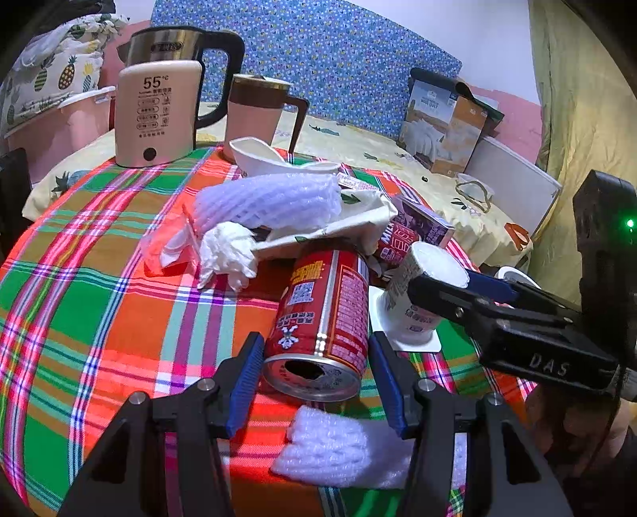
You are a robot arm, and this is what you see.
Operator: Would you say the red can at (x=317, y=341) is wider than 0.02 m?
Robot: Yes.
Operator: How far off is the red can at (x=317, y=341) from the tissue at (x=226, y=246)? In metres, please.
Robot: 0.084
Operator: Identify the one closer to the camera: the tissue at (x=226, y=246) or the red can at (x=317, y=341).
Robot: red can
